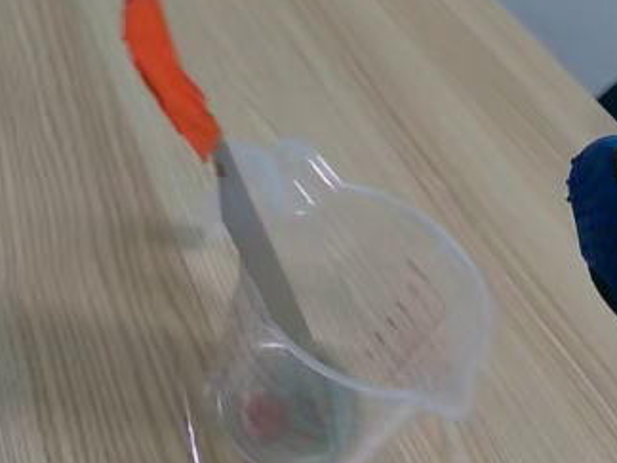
- sensor-to-surface at x=349, y=54 distance: 53.0 cm
- the surface at x=235, y=105 camera depth: 44.8 cm
- straight-line distance the surface at x=16, y=52 to the surface at x=349, y=54: 22.7 cm
- the surface at x=334, y=94 camera range: 49.0 cm
- the surface at x=61, y=52 observed depth: 42.8 cm
- extra depth of the surface at x=164, y=153 over the surface at x=364, y=401: 15.6 cm
- distance the surface at x=334, y=94 to the surface at x=364, y=401: 28.5 cm
- the surface at x=16, y=52 camera depth: 41.5 cm
